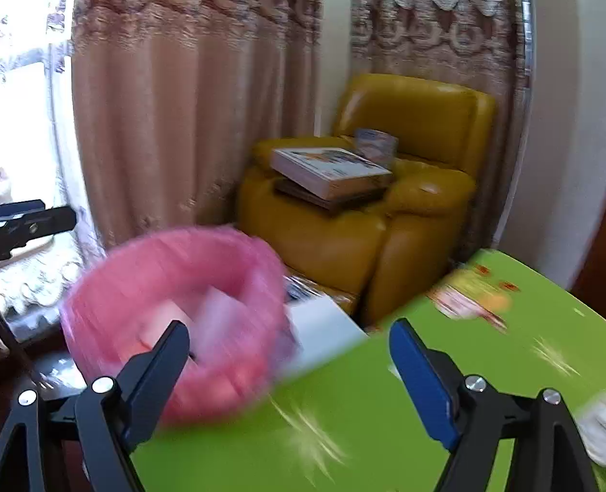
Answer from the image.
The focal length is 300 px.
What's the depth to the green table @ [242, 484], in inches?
About 6.1 in from the camera.

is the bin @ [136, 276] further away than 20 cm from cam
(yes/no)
Yes

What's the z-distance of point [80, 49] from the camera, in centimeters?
About 57.4 cm.

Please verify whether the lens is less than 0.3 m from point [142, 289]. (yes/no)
No

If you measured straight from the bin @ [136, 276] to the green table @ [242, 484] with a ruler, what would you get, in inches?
About 11.6 in.

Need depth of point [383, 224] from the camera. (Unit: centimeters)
Roughly 92.9 cm.

